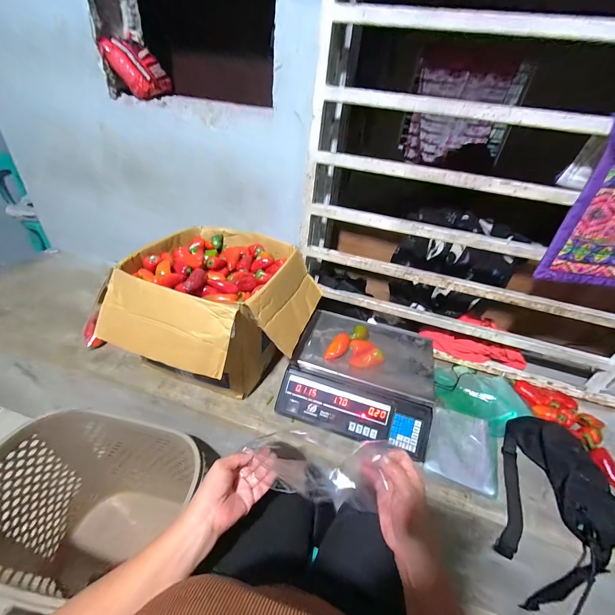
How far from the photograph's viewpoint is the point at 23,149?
981 millimetres

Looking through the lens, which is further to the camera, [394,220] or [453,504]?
[394,220]

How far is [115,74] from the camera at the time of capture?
764 millimetres

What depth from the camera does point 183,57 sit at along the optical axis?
3.025 feet

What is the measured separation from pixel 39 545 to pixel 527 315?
1529 mm

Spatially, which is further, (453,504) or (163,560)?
(453,504)

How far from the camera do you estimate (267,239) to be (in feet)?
2.617

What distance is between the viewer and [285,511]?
1.636ft

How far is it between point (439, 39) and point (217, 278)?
77.3cm

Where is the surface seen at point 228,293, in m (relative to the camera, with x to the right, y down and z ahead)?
(-0.179, -0.032, 0.662)

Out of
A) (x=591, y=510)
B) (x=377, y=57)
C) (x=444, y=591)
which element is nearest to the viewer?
(x=444, y=591)

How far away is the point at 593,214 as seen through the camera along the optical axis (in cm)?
55.3

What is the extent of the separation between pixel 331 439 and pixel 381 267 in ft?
1.473

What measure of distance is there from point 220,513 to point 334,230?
836mm

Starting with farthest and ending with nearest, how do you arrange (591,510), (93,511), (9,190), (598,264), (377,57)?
1. (9,190)
2. (93,511)
3. (377,57)
4. (598,264)
5. (591,510)

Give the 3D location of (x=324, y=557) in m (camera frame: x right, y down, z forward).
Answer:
(0.028, 0.422, 0.492)

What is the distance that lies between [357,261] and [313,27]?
1.635 ft

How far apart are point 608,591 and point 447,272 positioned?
79.0cm

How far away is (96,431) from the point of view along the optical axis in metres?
0.725

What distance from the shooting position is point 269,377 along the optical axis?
76.3cm

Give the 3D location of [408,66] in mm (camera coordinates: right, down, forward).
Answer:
(256, -609, 737)

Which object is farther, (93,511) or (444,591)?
(93,511)

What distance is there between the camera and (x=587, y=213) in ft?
1.827
